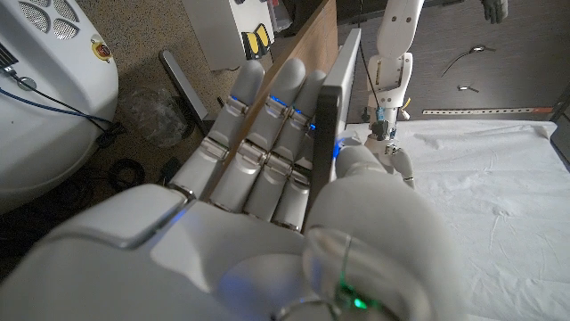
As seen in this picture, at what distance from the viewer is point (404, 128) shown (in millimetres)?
1112

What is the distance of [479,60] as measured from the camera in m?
1.529

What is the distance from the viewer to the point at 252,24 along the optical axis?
4.046 ft

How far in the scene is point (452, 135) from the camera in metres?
1.000

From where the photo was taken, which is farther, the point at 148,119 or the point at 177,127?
the point at 177,127

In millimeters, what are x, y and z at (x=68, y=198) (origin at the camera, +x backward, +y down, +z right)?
(-741, 115, -800)

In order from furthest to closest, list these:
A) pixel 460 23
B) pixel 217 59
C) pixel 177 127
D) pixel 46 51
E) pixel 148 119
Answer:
pixel 460 23 > pixel 217 59 > pixel 177 127 > pixel 148 119 > pixel 46 51

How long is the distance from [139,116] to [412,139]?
138.6 centimetres

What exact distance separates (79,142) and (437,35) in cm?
217.8

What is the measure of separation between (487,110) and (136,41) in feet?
8.551

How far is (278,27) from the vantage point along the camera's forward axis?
159.4 cm

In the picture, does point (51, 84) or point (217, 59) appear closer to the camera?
point (51, 84)

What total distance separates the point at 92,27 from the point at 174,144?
0.627 m

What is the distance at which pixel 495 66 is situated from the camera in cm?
152.1

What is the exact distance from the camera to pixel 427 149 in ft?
3.273

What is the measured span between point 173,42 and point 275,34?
0.976 meters

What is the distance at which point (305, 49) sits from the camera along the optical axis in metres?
0.411

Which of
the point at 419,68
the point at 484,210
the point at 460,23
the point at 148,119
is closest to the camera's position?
the point at 484,210

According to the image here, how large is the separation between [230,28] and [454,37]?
1660 millimetres

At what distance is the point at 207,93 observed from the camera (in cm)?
130.7

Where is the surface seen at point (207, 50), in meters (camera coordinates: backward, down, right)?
(-1.250, -0.672, -0.464)

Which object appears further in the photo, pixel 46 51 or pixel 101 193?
pixel 101 193

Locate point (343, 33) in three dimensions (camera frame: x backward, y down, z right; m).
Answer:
(-1.732, -1.068, 0.545)
